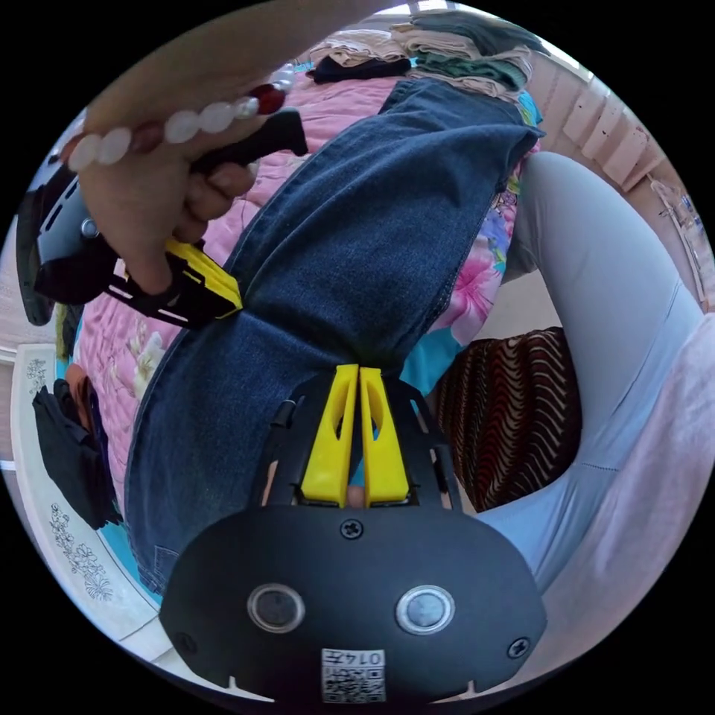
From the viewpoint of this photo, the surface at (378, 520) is 5 centimeters away.
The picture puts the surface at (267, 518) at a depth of 5 centimeters.
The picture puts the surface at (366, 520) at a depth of 5 centimeters.
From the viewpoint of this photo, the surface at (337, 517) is 5 centimeters away.
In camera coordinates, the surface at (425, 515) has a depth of 5 centimeters.
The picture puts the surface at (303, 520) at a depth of 5 centimeters.
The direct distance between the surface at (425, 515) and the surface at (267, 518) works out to 5 centimeters.
